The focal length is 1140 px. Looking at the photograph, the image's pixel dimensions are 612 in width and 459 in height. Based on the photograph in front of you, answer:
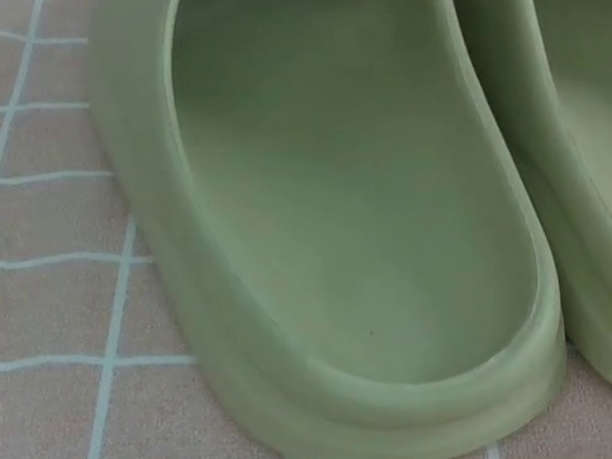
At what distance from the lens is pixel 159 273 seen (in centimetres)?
31.2

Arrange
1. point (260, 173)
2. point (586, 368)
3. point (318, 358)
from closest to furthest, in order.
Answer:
point (318, 358), point (586, 368), point (260, 173)

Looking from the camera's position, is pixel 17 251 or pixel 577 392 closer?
pixel 577 392

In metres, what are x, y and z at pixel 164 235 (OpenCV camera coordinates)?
(-0.038, 0.001, 0.305)

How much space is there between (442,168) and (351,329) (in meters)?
0.058

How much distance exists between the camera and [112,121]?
343mm

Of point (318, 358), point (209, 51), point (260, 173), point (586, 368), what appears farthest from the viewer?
point (209, 51)

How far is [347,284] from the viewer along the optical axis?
292mm

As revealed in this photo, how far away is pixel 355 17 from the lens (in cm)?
37.2

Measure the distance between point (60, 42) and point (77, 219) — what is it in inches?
4.04

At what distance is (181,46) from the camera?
0.382 meters

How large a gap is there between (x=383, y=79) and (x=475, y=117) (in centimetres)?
4.7

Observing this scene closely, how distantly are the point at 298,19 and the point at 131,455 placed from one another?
17.2cm

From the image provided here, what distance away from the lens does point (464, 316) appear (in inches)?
10.86

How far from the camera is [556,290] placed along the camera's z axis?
0.880 ft

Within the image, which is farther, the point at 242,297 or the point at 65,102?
the point at 65,102

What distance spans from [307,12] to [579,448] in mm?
181

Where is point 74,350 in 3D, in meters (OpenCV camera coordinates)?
(-0.063, 0.033, 0.305)

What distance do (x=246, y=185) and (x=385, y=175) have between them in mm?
39

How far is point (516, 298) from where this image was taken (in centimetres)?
27.1

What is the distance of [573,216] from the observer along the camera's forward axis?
287mm

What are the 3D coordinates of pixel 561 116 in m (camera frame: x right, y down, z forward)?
(0.066, -0.029, 0.303)

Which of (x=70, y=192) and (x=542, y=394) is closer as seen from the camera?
(x=542, y=394)
